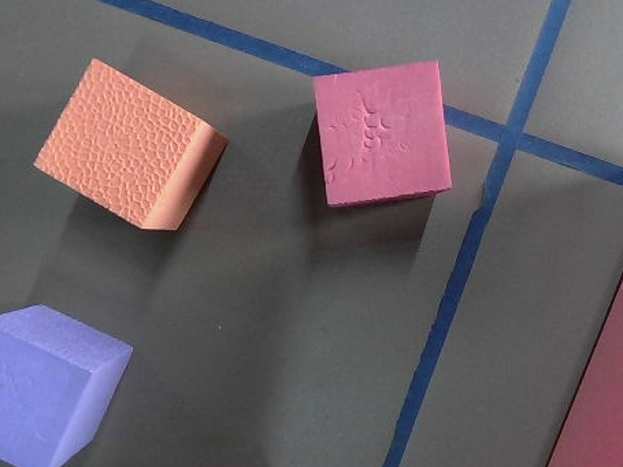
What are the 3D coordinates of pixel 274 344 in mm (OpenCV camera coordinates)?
(-21, 62, 355)

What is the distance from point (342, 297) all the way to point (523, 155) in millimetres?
127

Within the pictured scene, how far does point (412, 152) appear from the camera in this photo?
11.38 inches

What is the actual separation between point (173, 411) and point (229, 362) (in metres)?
0.043

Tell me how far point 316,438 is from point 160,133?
18.6 centimetres

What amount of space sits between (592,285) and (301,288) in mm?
162

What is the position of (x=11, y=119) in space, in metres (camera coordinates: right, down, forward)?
(-0.168, -0.064, 0.365)

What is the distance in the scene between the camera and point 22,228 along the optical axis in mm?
365

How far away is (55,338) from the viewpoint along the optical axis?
325mm

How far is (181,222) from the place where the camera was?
0.353 m

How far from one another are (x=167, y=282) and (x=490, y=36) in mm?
225

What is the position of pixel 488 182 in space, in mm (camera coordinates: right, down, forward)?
(98, -28, 346)

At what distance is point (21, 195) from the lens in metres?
0.365

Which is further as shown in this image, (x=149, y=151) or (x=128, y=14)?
(x=128, y=14)

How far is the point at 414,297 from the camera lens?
349 millimetres

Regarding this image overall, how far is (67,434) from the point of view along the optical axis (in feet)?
1.023

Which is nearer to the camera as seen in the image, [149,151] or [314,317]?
[149,151]

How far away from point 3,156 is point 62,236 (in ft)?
0.182

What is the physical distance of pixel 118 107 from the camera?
29.7 cm

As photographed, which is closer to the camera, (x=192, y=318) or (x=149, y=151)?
(x=149, y=151)

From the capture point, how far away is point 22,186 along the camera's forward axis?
1.197ft
